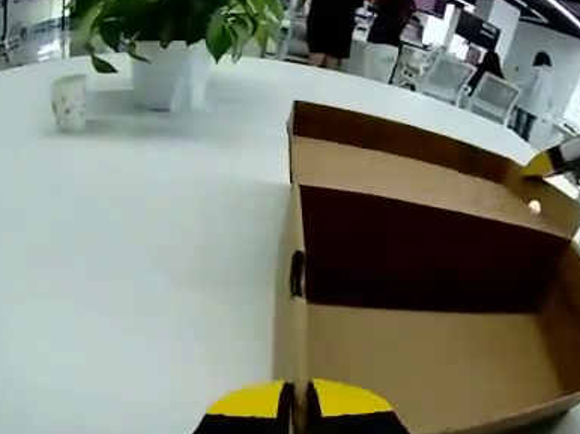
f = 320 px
<question>For my depth test, please say which of pixel [407, 150] and pixel [550, 313] is the farther object.</question>
<answer>pixel [407, 150]</answer>
<question>I'd like to know which is nearer the camera: pixel [313, 332] or pixel [230, 150].</question>
<answer>pixel [313, 332]</answer>
<question>I need to know which is nearer the camera, pixel [317, 63] or pixel [504, 229].</question>
<answer>pixel [504, 229]</answer>
